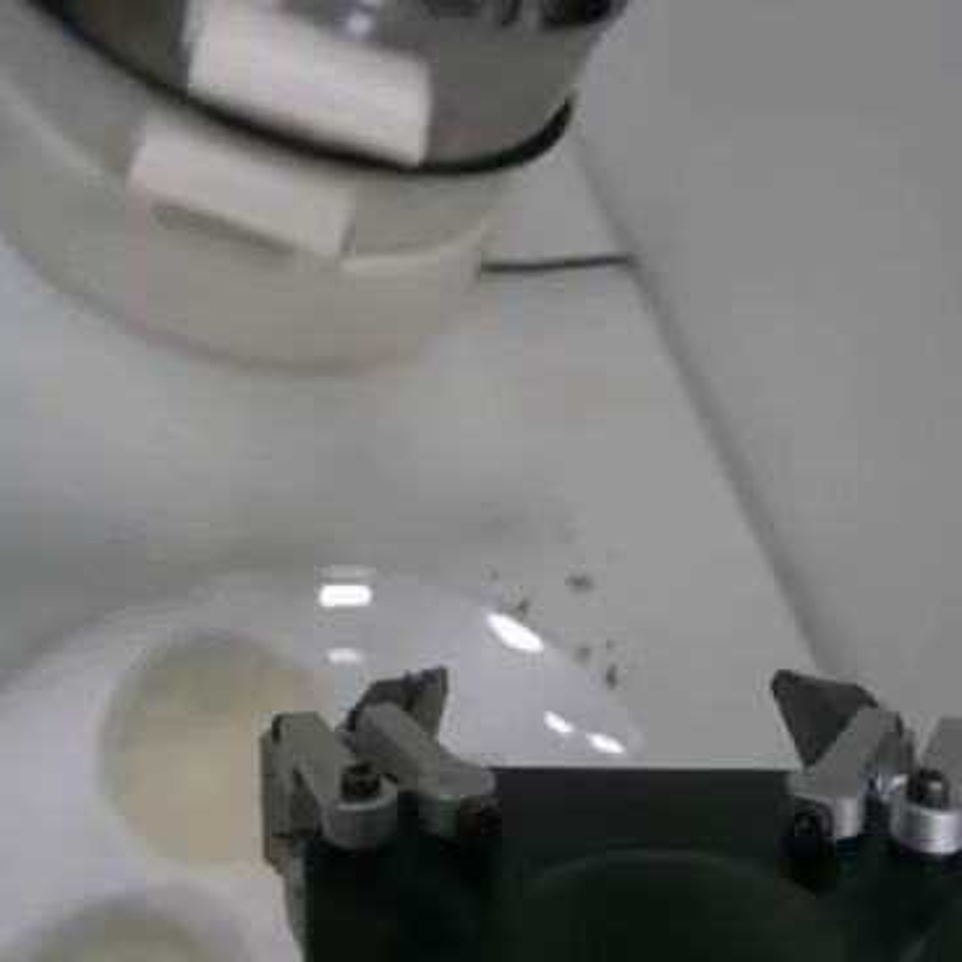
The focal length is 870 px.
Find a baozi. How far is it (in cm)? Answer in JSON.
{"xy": [202, 743], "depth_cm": 32.7}
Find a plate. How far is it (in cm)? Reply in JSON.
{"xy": [19, 762], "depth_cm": 29.0}
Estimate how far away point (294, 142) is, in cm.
32.1
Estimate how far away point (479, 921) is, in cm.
12.8
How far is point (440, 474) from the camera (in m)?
0.459
